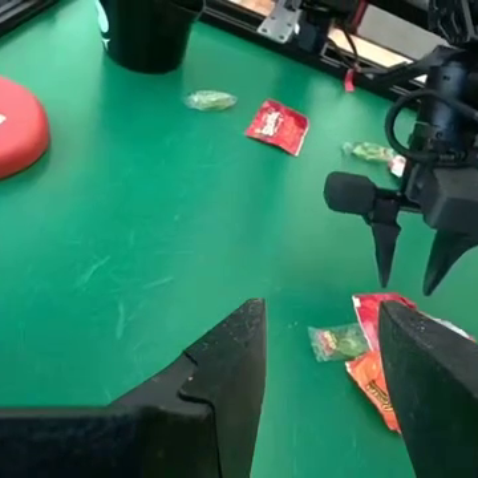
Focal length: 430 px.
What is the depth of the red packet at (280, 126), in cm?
58.7
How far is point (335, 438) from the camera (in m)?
0.365
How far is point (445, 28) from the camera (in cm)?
33.0
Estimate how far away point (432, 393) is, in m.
0.077
